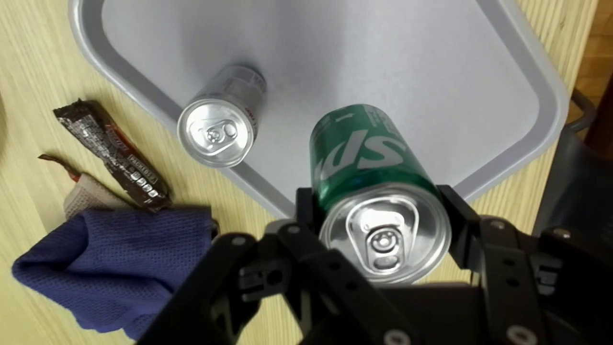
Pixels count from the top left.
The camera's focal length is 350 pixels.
Checking: how far is the bunched blue cloth at [120, 264] from my camera right now? I need it in mm. Leave out the unit.
Answer:
366
Checking: how far is the point at [372, 191] from my camera right now? I need it in mm. Leave out the unit.
Answer:
139
Checking: how far is the point at [135, 26] from my camera right now? I need it in mm. Leave out the unit.
Answer:
314
Checking: how far is the dark wrapped bar at [115, 153] from my camera right now? I need it in mm. Leave out the unit.
Answer:
343
Checking: how far is the point at [465, 252] from my camera right now? I need it in mm. Leave out the unit.
Answer:
135
Checking: how far is the point at [448, 307] from my camera right now? I need it in mm. Leave out the unit.
Answer:
90
